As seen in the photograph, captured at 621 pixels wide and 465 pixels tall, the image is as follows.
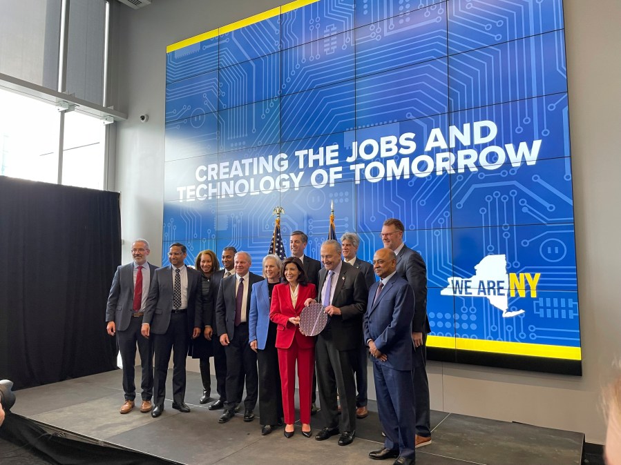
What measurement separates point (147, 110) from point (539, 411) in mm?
6875

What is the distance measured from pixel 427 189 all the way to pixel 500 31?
1716 millimetres

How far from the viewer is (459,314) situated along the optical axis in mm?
4512

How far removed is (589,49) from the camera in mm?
4090

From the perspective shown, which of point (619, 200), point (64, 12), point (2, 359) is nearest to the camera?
point (619, 200)

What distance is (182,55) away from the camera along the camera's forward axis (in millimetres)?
7082

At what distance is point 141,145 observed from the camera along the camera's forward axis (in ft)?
24.3

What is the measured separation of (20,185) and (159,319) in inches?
123

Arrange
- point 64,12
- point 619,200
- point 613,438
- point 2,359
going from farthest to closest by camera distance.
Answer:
point 64,12
point 2,359
point 619,200
point 613,438

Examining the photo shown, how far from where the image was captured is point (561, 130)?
13.5ft

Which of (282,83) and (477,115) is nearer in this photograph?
(477,115)

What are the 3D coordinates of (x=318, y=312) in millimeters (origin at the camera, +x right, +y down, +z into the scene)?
(65, 628, 3529)

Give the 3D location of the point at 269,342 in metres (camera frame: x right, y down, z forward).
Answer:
(-0.35, 0.95, 3.88)

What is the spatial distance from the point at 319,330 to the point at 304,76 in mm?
3622

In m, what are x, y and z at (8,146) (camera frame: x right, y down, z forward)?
(-4.19, -1.19, 6.22)

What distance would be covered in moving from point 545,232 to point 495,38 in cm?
202

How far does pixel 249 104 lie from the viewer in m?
6.31

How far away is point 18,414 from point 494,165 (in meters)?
5.33

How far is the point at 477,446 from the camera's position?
3570mm

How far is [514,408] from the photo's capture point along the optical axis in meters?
4.16

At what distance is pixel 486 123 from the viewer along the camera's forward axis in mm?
4500

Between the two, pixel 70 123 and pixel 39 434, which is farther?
pixel 70 123

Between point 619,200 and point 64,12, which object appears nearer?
point 619,200
